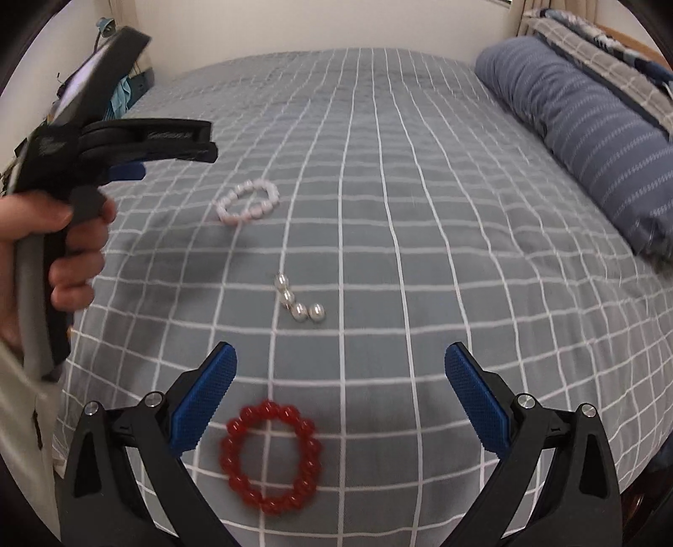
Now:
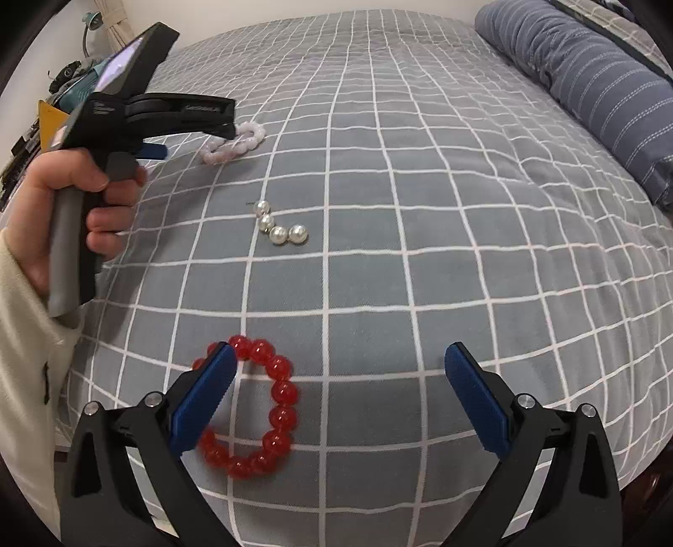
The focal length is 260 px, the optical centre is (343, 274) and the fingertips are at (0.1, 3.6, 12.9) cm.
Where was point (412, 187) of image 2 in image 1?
[415, 266]
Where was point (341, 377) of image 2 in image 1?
[356, 435]
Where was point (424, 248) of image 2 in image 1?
[424, 327]
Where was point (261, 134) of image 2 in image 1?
[276, 196]
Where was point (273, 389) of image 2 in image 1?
[301, 444]
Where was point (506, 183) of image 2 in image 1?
[498, 259]
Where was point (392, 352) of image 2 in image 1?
[396, 414]
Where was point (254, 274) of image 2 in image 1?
[278, 346]
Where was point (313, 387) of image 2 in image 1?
[333, 443]
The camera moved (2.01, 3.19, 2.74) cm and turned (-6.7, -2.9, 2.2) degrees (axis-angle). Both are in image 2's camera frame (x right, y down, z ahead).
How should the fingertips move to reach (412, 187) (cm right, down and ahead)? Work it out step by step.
Match in image 1: (415, 266)
Lens distortion: too large to triangulate
Estimated depth ≈ 18.2 cm
Right of the camera ≈ 5.1 cm
Down from the camera ≈ -6.5 cm
From the fingertips = (right, down, depth) - fingertips = (5.1, -6.5, 18.2) - (0.1, 3.6, 12.9) = (5.0, -10.1, 5.3) cm
Is that point where the fingertips would close? no
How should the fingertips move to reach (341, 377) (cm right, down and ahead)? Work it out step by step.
Match in image 1: (356, 435)
Lens distortion: too large to triangulate
Estimated depth ≈ 12.4 cm
Right of the camera ≈ -0.1 cm
Down from the camera ≈ 5.2 cm
From the fingertips = (right, down, depth) - fingertips = (-0.1, 5.2, 12.4) - (0.1, 3.6, 12.9) = (-0.2, 1.6, -0.5) cm
Is that point where the fingertips would close? maybe
